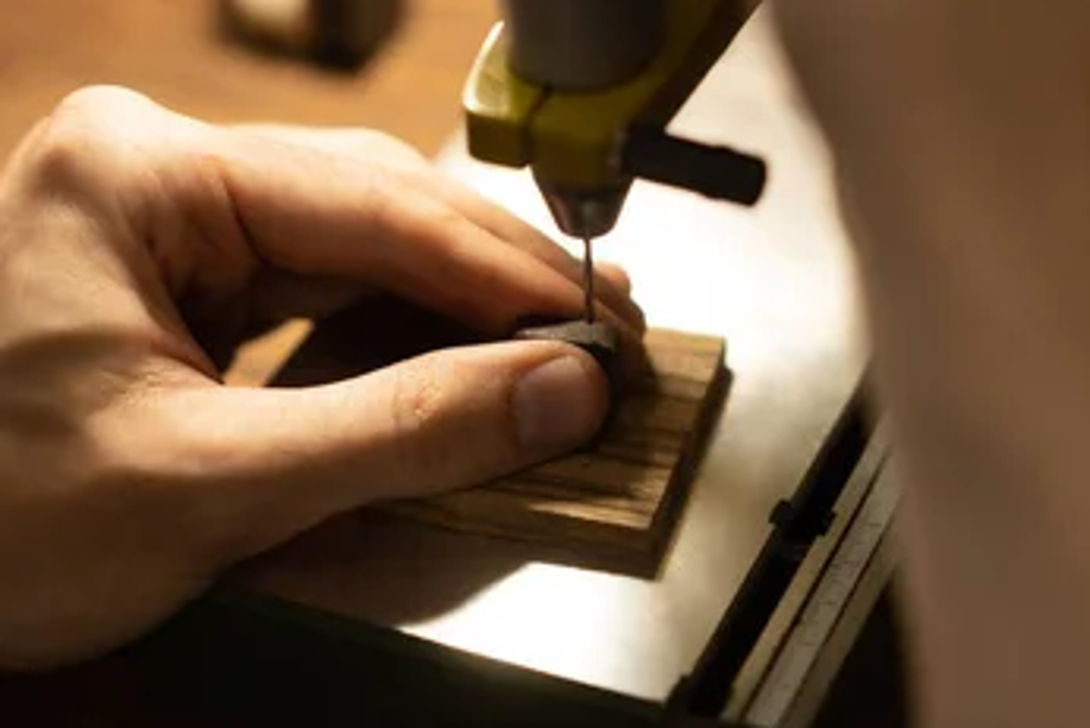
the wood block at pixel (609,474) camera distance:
600 mm
